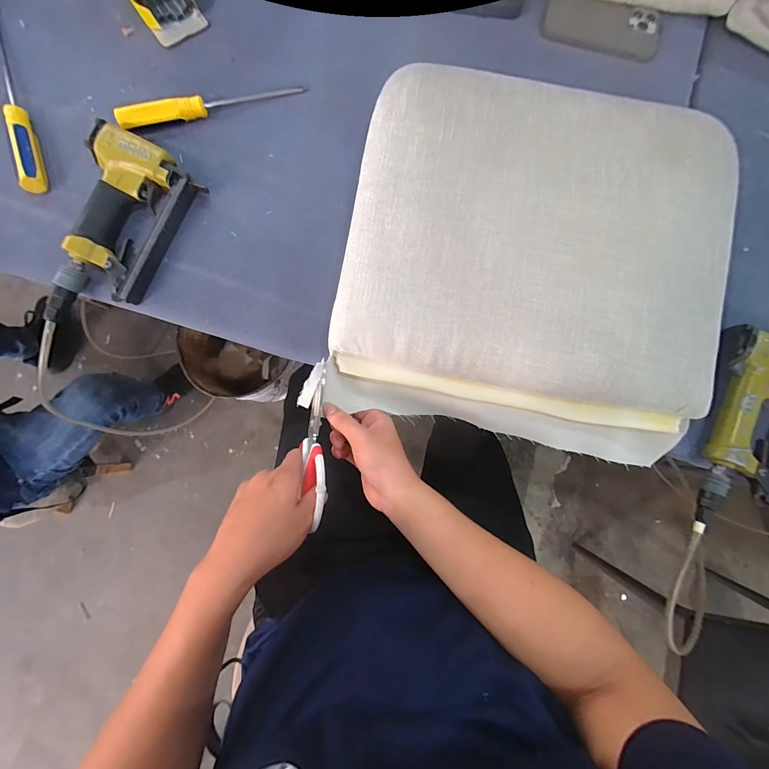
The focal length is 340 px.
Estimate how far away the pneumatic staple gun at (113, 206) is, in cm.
43.0
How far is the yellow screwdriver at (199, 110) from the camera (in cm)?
46.0
